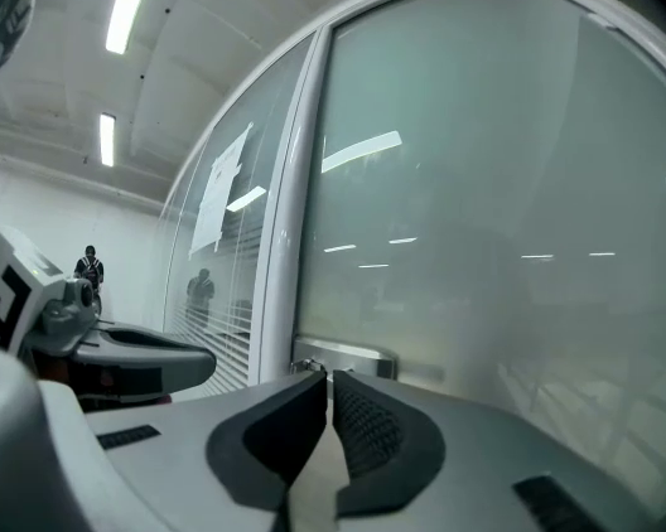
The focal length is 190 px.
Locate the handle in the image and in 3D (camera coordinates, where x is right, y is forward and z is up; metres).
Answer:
(344, 357), at (0.017, 0.241, -0.124)

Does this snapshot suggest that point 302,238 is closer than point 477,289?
No

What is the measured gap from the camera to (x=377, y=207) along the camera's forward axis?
27.8cm

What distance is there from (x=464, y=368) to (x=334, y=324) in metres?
0.182

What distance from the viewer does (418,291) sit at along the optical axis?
22.3 cm

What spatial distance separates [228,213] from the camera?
506 mm

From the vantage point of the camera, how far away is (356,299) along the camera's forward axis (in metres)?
0.267

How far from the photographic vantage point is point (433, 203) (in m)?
0.232

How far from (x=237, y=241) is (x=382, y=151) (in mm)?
376

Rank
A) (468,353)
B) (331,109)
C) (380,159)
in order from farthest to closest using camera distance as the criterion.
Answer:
(331,109), (380,159), (468,353)

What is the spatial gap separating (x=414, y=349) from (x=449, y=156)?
0.865 ft

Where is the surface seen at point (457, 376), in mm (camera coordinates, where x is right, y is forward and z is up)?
(142, 174, -122)

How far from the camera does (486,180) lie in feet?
0.641

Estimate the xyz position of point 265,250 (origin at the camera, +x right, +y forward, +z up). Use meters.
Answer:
(-0.120, 0.327, 0.029)

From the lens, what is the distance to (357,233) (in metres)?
0.288

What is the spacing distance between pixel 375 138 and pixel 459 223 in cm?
21.6

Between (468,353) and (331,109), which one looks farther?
(331,109)

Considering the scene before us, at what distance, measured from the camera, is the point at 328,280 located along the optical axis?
0.301 metres
